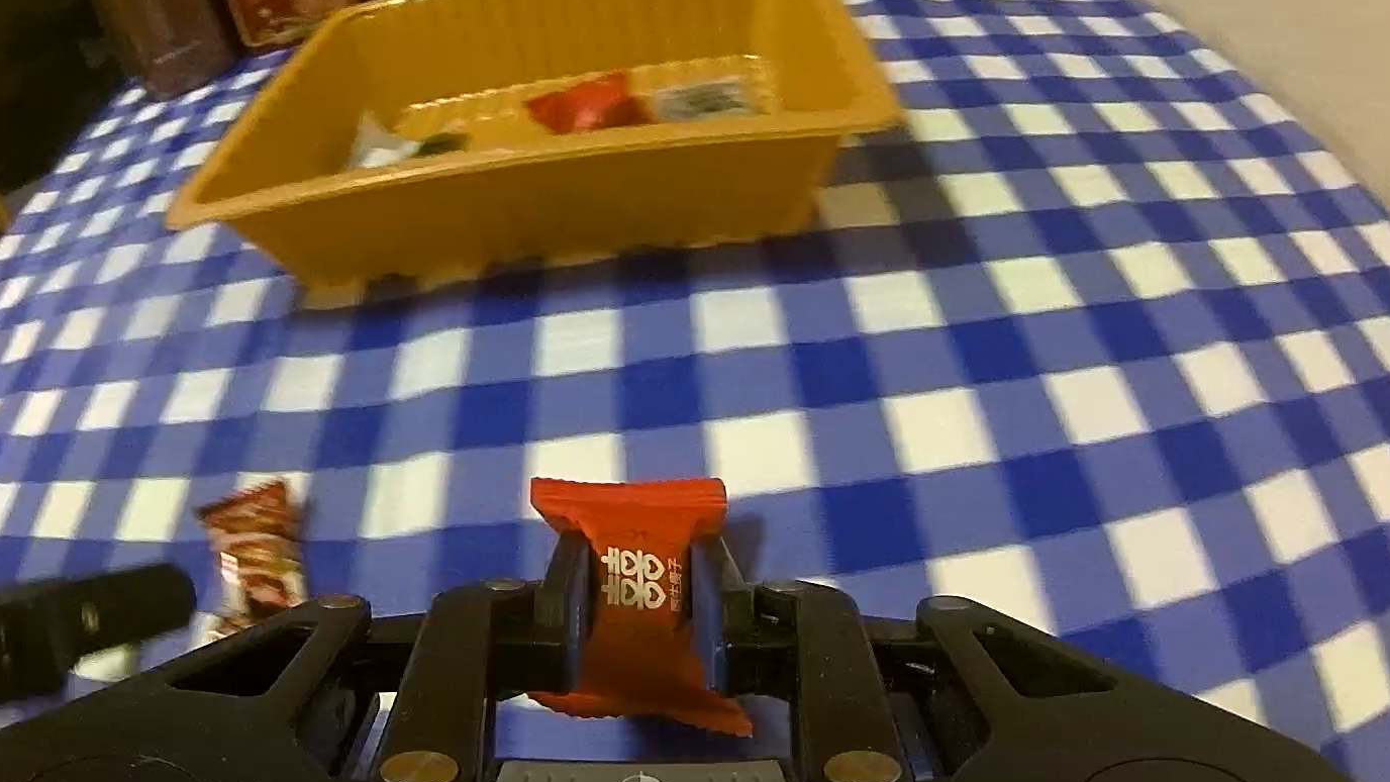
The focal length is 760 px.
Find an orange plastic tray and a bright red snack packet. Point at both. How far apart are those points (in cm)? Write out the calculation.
Orange plastic tray: at (751, 6), depth ≈ 36.4 cm
Bright red snack packet: at (638, 663), depth ≈ 12.3 cm
Offset in the image plane ≈ 25.0 cm
Depth offset = 36.4 - 12.3 = 24.1 cm
Straight-line distance = √(offset in the image plane² + depth offset²) = √(25.0² + 24.1²) = 34.7 cm
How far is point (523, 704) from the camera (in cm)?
17.5
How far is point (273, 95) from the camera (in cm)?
31.4
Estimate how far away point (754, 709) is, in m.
0.156
